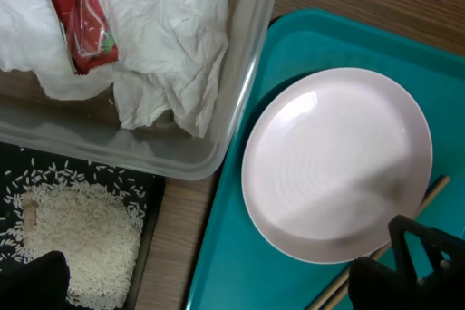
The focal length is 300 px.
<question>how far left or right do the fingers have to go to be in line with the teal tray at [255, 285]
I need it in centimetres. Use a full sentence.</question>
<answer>The side-to-side move that centers the gripper on the teal tray at [255, 285] is 4.8 centimetres right.</answer>
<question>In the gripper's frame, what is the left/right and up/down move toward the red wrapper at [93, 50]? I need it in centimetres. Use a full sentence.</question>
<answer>The in-plane displacement from the gripper axis to the red wrapper at [93, 50] amounts to 8.7 centimetres left and 5.2 centimetres up.</answer>
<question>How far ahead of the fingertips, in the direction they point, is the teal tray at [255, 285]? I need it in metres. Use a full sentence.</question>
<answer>Only counting the approach direction, the teal tray at [255, 285] is forward of the fingertip plane by 0.153 metres.</answer>
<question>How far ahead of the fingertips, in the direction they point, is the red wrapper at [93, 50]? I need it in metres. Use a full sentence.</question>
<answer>The forward offset of the red wrapper at [93, 50] from the gripper's fingertips along the tool axis is 0.163 metres.</answer>
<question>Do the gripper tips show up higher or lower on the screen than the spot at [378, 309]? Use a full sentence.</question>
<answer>In the camera image, the gripper tips appear higher than the spot at [378, 309].</answer>
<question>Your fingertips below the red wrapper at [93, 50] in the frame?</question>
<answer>Yes.</answer>
